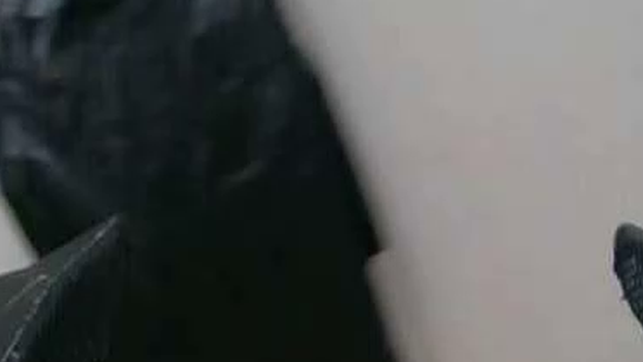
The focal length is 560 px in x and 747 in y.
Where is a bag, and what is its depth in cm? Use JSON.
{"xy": [175, 203], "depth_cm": 52.1}
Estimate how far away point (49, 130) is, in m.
0.538
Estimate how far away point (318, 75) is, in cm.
51.2
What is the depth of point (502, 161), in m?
0.500
